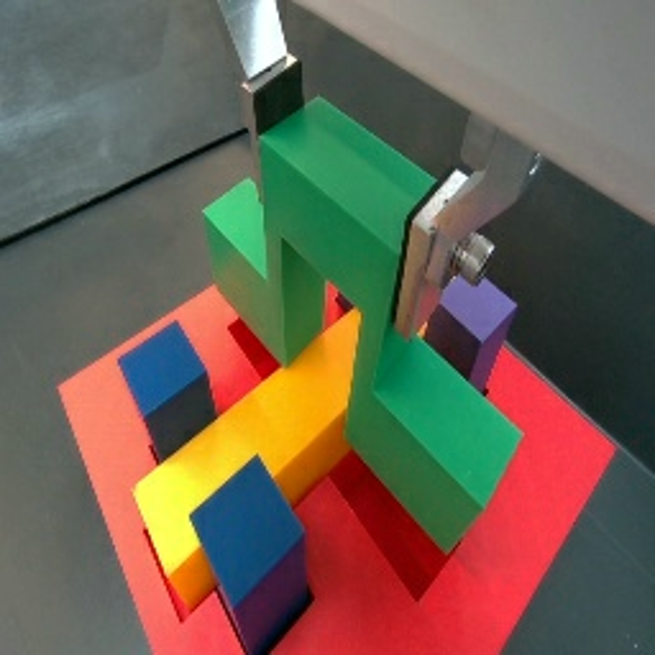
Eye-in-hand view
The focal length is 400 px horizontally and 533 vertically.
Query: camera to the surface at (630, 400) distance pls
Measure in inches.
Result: I'd say 10.7 in.
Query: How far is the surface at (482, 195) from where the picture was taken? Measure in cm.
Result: I'd say 9.1 cm.
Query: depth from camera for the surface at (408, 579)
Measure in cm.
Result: Around 22.9 cm.
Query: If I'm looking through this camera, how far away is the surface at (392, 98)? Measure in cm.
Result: That's 36.7 cm.
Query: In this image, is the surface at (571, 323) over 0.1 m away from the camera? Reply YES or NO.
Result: YES
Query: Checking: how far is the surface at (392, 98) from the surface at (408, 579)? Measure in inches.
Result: ~11.9 in
